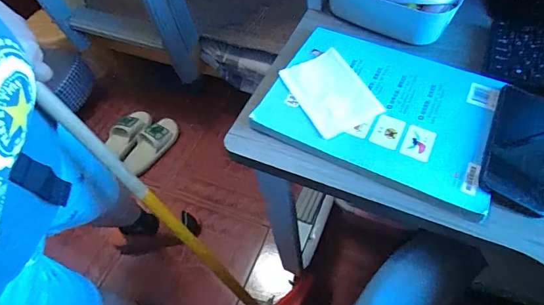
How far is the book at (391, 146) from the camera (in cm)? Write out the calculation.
Edge pixels: (250, 110), (489, 207)
Actual size ~ 34.4 cm
Size in the image = sqrt((489 - 250)**2 + (207 - 110)**2) = 258 px
Focal length ~ 370 px
Depth = focal length * actual size / size in the image = 370 * 34.4 / 258 = 49.3 cm
